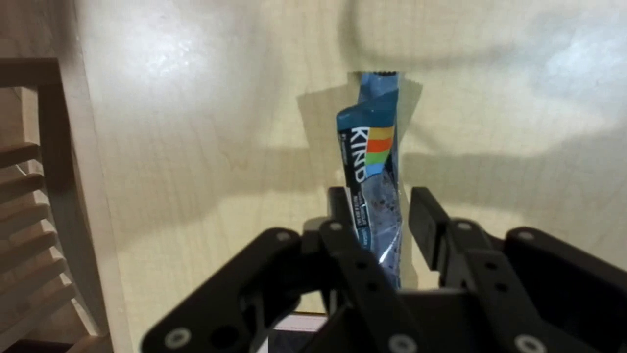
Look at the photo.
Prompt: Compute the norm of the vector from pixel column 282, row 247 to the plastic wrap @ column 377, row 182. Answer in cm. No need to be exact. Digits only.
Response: 10

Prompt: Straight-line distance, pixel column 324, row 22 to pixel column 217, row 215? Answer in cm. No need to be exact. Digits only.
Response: 15

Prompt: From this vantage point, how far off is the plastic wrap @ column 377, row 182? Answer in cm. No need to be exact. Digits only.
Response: 20

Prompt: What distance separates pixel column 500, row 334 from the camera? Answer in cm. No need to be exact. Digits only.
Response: 7

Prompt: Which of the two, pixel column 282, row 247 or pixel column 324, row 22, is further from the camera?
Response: pixel column 324, row 22

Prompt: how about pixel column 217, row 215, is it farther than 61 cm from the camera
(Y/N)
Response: N.

